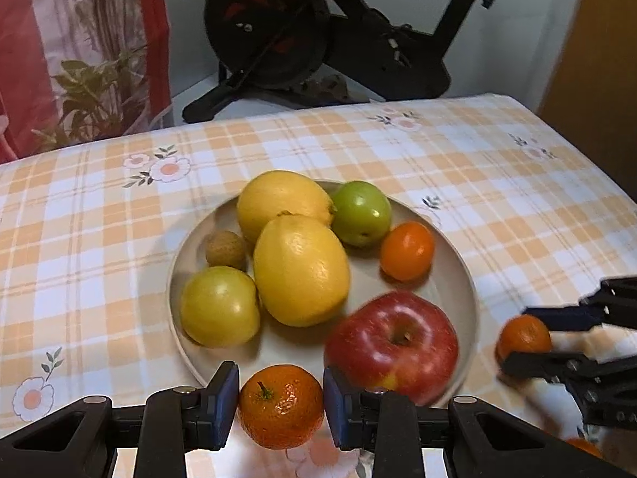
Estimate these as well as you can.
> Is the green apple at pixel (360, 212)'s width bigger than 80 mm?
no
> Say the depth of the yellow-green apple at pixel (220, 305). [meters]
around 0.213 m
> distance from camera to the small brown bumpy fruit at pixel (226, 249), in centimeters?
around 25.9 cm
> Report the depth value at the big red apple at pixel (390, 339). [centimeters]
around 18.6 cm
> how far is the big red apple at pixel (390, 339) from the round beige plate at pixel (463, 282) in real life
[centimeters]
around 10.3 cm
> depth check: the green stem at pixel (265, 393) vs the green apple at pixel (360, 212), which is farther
the green apple
